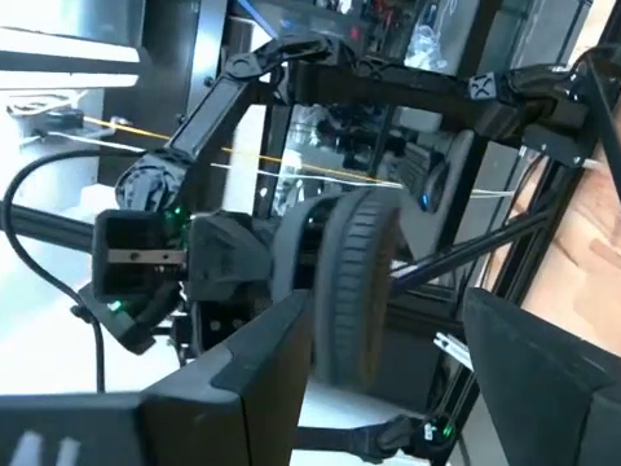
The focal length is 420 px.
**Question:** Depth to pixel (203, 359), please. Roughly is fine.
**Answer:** 7 cm

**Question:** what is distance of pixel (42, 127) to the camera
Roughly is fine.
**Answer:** 303 cm

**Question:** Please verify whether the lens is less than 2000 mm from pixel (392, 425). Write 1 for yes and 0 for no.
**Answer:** 1

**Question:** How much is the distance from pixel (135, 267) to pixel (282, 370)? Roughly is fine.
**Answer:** 25 cm

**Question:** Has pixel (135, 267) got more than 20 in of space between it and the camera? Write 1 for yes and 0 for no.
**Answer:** 0

